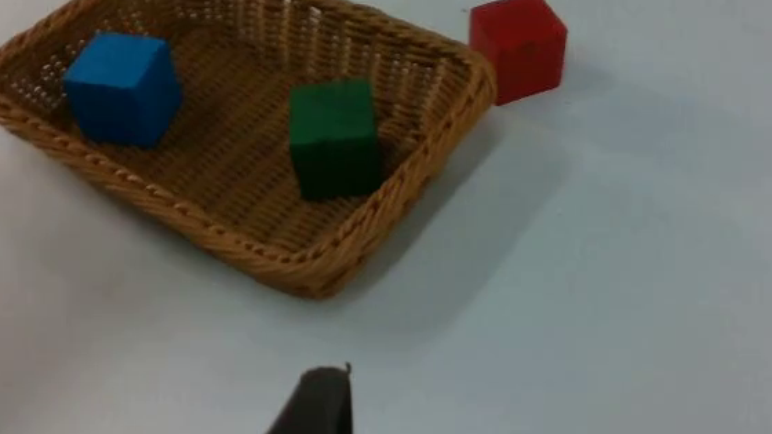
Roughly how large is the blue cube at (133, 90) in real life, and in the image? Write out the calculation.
Real size ≈ 7.4 cm
Endpoints: (64, 82), (181, 96)
Size in the image = √((181 - 64)² + (96 - 82)²) = 118 px
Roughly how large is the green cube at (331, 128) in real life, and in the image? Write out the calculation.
Real size ≈ 6.6 cm
Endpoints: (326, 83), (340, 196)
Size in the image = √((340 - 326)² + (196 - 83)²) = 114 px
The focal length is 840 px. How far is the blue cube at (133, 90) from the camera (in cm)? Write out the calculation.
Depth = focal length · real size / size in the image = 840 · 7.4 / 118 = 52.7 cm
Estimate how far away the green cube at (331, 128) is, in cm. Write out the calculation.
Depth = focal length · real size / size in the image = 840 · 6.6 / 114 = 48.6 cm
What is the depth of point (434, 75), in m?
0.519
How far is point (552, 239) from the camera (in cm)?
48.8
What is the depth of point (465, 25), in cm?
62.3
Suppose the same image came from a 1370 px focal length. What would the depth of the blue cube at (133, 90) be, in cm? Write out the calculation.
Depth = focal length · real size / size in the image = 1370 · 7.4 / 118 = 85.9 cm
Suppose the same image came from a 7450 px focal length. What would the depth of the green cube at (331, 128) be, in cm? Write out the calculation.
Depth = focal length · real size / size in the image = 7450 · 6.6 / 114 = 431.3 cm
